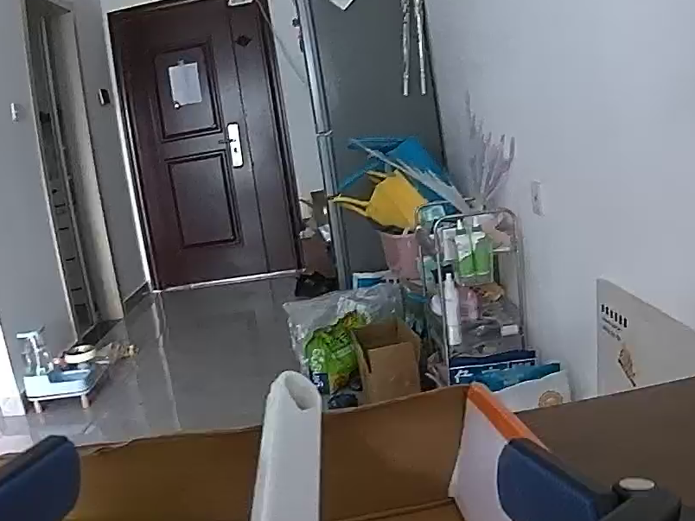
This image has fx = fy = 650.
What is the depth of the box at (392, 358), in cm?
218.1
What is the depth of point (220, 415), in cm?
249.4
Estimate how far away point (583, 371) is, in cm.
142.3
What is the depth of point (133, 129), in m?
4.558
